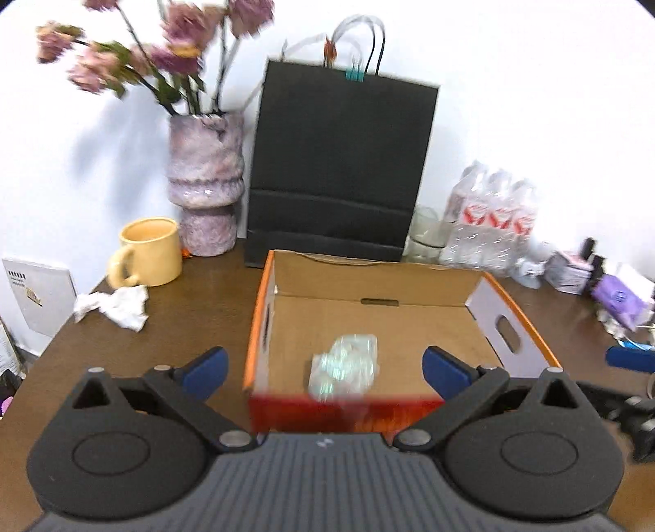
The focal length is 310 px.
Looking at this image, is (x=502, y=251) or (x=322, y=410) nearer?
(x=322, y=410)

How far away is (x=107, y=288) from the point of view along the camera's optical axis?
387 millimetres

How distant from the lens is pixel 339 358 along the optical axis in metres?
0.270

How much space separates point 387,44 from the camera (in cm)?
41.9

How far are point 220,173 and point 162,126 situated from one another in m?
0.216

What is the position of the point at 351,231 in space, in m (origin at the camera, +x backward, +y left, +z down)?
(-0.481, -0.040, -0.069)

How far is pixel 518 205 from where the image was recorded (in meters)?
0.527

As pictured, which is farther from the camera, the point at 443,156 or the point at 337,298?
the point at 443,156

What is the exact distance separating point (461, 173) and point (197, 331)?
0.543 metres

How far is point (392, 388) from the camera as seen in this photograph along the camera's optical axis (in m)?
0.328

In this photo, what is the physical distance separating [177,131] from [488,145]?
563 millimetres

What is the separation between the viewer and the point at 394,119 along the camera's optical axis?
0.395 metres

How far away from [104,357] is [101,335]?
4.1 cm

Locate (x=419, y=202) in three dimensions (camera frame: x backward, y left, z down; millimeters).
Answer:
(-580, -185, -144)

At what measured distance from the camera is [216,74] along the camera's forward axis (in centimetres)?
44.1

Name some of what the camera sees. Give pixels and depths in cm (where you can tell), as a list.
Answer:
- yellow mug (150, 252): 38.5 cm
- clear plastic packet (344, 366)

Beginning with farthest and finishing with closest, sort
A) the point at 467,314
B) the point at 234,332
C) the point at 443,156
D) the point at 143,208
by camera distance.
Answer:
the point at 143,208, the point at 443,156, the point at 467,314, the point at 234,332

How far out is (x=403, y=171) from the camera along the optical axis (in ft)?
1.409
